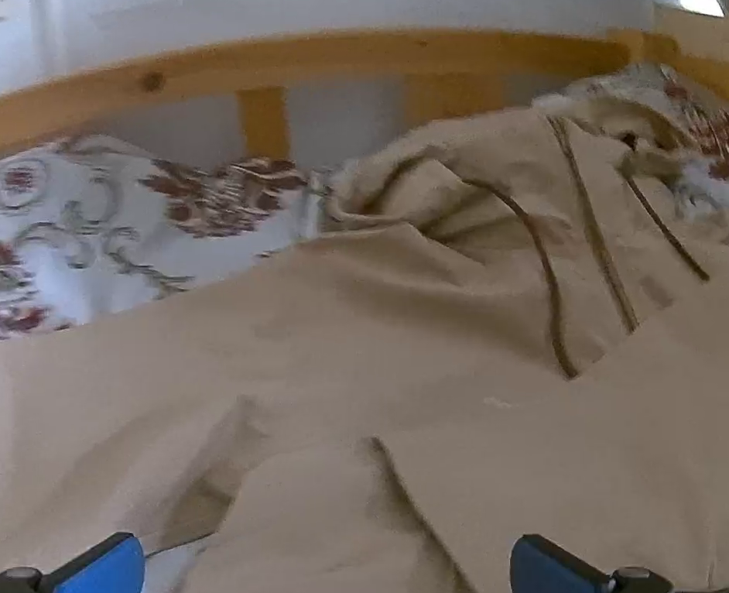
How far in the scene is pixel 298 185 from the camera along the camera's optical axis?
1.789ft

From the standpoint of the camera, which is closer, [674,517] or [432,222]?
[674,517]

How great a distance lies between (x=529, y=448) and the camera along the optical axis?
0.288m

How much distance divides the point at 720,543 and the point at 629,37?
0.682 m

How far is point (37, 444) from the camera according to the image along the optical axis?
10.76 inches

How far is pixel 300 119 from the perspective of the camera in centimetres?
59.5

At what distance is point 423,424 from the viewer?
0.992ft

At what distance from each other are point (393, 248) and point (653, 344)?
186mm

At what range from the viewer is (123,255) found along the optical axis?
1.457 ft

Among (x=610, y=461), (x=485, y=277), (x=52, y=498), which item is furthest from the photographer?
(x=485, y=277)

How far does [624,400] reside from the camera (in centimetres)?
32.0

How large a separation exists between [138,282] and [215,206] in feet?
0.421

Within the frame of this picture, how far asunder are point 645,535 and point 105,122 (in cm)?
56.5

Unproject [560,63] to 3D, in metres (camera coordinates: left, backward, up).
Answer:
(-0.245, -0.649, 0.299)

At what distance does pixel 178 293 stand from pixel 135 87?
0.254 meters

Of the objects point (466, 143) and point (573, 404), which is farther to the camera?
point (466, 143)

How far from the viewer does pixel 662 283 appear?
363mm

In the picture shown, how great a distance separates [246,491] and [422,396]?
123 mm

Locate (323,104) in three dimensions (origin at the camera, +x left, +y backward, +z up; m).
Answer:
(0.041, -0.598, 0.210)

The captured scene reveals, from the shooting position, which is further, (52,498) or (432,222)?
(432,222)

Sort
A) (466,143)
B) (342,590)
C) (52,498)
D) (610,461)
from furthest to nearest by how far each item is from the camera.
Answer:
1. (466,143)
2. (610,461)
3. (52,498)
4. (342,590)

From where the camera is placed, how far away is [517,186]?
0.396 metres

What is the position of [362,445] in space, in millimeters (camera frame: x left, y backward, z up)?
(1, -282, -75)
